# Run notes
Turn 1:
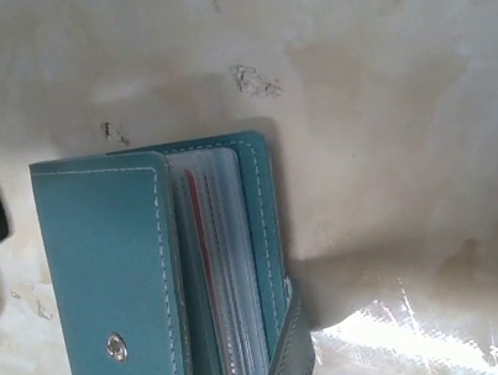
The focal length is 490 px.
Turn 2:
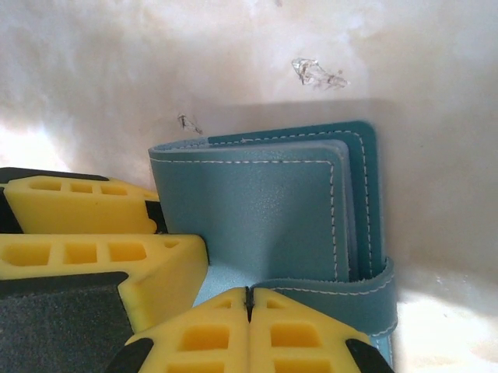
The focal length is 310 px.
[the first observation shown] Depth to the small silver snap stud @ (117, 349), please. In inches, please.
~5.2 inches

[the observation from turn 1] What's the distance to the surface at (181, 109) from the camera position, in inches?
~6.0 inches

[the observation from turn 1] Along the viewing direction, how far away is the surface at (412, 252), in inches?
~5.0 inches

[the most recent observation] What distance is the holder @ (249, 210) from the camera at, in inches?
~3.7 inches

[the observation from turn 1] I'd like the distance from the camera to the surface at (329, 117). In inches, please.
~5.2 inches

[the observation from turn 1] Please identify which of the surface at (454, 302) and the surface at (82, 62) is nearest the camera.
The surface at (454, 302)

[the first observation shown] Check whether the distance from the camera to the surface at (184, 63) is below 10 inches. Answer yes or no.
Yes

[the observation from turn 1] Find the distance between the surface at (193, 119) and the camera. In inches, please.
~5.9 inches

